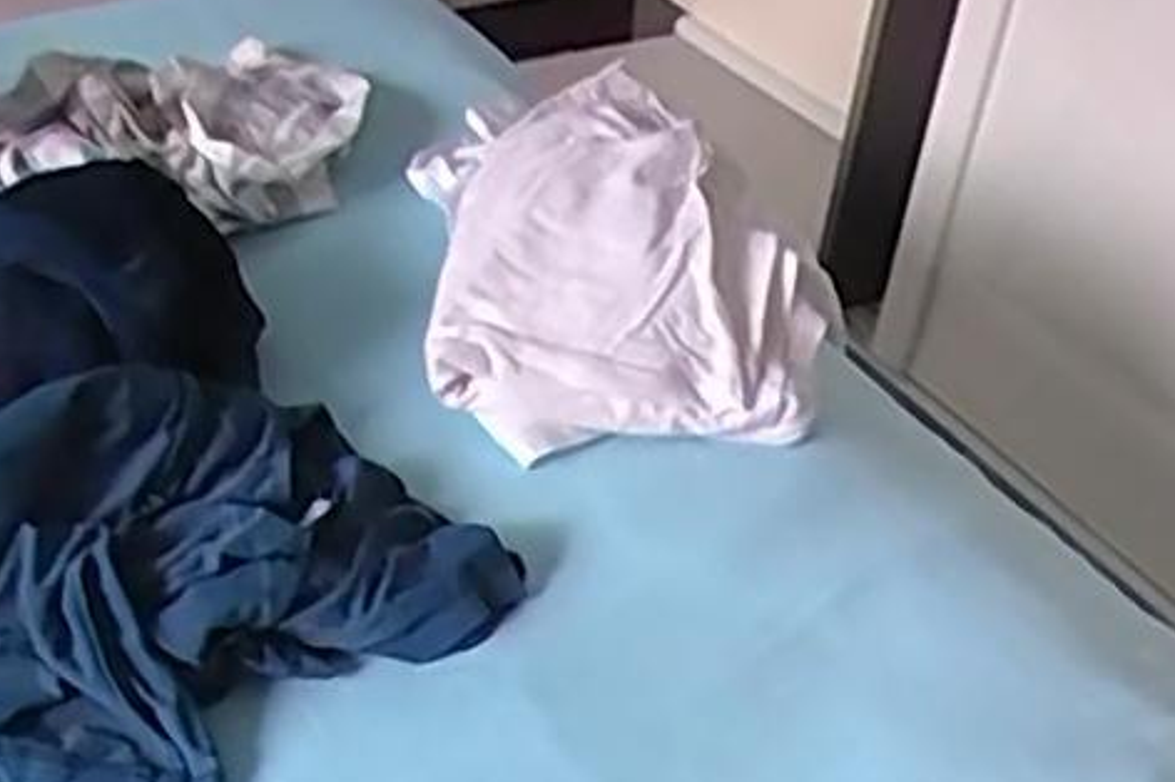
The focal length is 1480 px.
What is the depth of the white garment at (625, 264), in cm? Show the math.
Endpoints: (425, 328), (844, 328)
Real span ~ 20.4 cm
Span in the image = 844 - 425 = 419 px
Depth = focal length * real span / span in the image = 1480 * 20.4 / 419 = 72.1 cm
